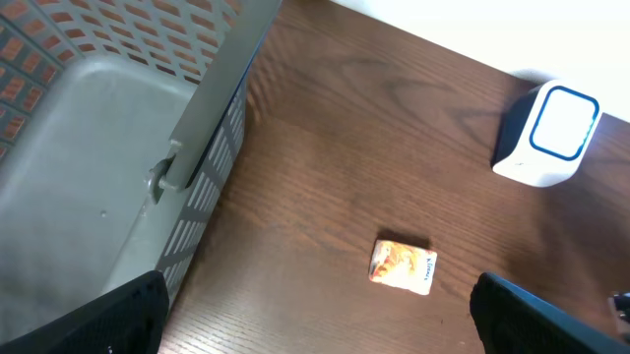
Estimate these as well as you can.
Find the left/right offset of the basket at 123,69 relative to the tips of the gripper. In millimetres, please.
That's 250 millimetres to the left.

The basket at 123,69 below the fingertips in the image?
No.

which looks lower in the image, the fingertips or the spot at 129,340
In the image, the spot at 129,340 appears lower than the fingertips.

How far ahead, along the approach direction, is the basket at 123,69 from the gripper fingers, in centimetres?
35.6 centimetres from the fingertips.

